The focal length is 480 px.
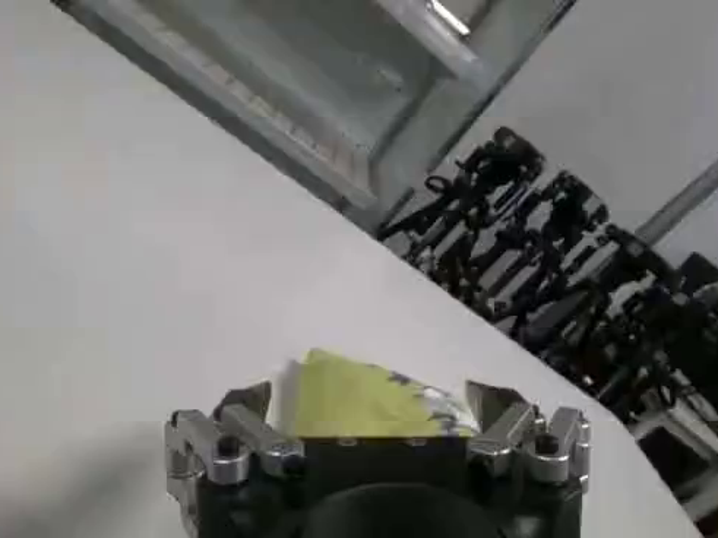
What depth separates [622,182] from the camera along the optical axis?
5.990 feet

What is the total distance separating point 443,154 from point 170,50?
0.593 m

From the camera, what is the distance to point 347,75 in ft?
4.503

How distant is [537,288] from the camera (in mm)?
1549

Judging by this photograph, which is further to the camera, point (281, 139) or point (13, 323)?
point (281, 139)

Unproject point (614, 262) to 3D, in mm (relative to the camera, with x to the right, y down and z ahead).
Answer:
(777, -19, 1487)

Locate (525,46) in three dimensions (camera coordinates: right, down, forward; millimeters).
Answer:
(322, -431, 945)

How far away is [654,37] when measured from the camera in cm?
159.7

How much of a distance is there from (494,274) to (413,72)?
2.084ft

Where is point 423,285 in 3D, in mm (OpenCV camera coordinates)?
(90, 24, 687)

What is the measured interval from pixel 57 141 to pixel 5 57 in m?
0.113

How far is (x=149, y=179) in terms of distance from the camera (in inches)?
15.99

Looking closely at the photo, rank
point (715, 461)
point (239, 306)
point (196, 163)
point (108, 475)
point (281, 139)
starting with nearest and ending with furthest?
point (108, 475), point (239, 306), point (196, 163), point (281, 139), point (715, 461)

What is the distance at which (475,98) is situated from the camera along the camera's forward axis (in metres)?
1.001

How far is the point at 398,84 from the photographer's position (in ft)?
4.565

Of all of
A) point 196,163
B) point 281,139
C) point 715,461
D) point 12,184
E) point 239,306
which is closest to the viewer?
point 12,184

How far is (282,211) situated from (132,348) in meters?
0.314

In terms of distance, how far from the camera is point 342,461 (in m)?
0.133

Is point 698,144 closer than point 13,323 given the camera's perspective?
No

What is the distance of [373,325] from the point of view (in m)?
0.483

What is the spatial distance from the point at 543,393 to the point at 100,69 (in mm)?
690

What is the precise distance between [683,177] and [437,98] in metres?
1.193

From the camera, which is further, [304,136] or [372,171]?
[372,171]
